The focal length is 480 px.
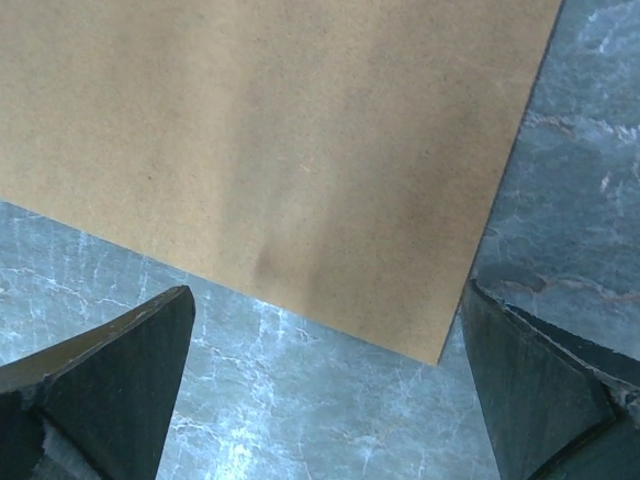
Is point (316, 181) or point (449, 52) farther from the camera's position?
point (316, 181)

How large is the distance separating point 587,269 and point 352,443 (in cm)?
10.3

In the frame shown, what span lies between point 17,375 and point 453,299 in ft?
0.390

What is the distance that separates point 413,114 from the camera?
146mm

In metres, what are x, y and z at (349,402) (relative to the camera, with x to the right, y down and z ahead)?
(0.011, 0.060, 0.175)

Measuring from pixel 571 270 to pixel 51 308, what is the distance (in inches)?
8.44

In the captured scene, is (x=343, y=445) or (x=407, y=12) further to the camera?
(x=343, y=445)

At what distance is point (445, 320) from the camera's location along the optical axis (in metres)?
0.155

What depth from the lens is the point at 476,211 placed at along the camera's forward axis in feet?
0.475

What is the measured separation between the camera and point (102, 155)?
189mm

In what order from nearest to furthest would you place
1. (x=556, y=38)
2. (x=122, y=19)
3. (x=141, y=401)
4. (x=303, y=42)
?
1. (x=141, y=401)
2. (x=556, y=38)
3. (x=303, y=42)
4. (x=122, y=19)

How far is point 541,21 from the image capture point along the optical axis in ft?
0.425

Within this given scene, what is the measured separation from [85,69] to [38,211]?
0.066m

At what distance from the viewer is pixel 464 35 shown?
0.449 ft

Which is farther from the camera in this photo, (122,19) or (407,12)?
(122,19)

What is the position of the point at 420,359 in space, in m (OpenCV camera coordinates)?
(0.035, 0.041, 0.160)

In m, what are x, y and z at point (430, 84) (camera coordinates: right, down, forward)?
(0.034, -0.047, 0.142)

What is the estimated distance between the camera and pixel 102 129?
0.187 m

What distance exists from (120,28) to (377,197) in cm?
11.4

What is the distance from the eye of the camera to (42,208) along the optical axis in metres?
0.206

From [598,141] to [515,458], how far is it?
88 millimetres

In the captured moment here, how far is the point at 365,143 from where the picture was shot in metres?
0.153

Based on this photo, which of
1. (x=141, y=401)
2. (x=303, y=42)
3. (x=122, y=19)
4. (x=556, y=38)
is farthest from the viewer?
(x=122, y=19)
